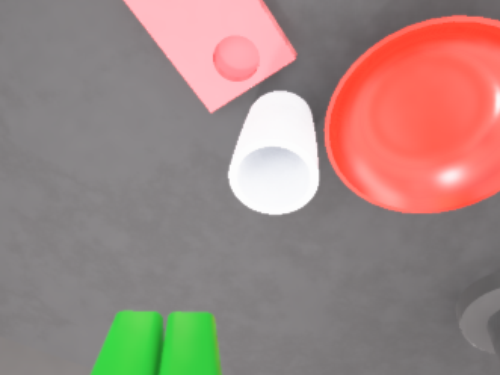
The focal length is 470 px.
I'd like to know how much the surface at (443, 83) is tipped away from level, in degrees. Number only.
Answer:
0
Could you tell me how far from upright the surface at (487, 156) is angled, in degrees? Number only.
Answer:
52
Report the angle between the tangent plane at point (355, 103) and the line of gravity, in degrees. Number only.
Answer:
55
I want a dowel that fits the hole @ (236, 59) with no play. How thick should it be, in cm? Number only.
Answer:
3.1
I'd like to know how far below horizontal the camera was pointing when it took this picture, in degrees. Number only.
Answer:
55
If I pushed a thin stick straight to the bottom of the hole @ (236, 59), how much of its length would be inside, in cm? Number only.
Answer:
0.9
